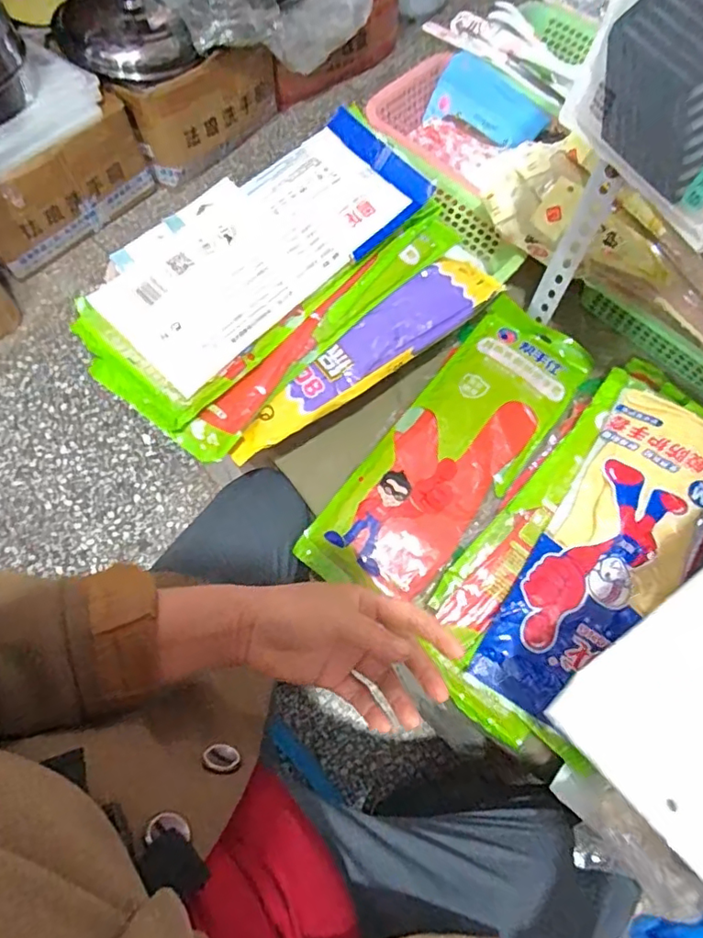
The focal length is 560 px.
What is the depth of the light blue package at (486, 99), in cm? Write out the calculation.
Opposite edges: (436, 81), (548, 127)
Actual span ≈ 18.2 cm
Span in pixels = √((548 − 436)² + (127 − 81)²) = 121 px
Depth = focal length × actual span ÷ span in pixels = 560 × 18.2 ÷ 121 = 84.2 cm
